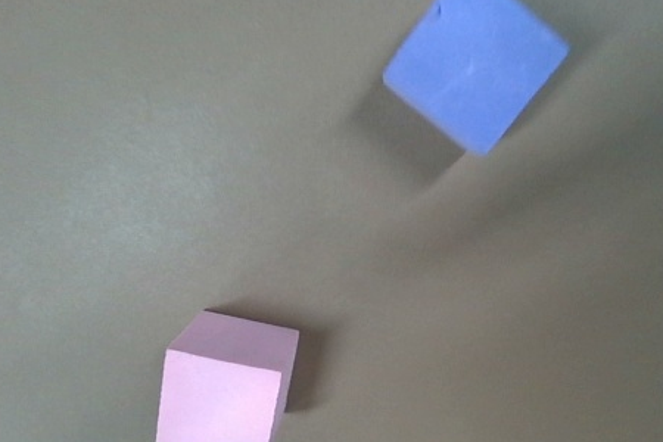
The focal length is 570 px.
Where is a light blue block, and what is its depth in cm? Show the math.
Pixel: (479, 55)
Endpoints: (427, 117), (520, 3)
Size in pixels = sqrt((520 - 427)^2 + (117 - 3)^2) = 147 px
Real size: about 6.2 cm
Distance from the camera = focal length * real size / size in pixels = 570 * 6.2 / 147 = 24.0 cm
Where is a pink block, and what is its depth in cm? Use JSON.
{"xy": [230, 364], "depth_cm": 30.0}
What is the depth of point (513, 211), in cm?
32.8
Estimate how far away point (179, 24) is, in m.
0.31
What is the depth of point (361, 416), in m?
0.37
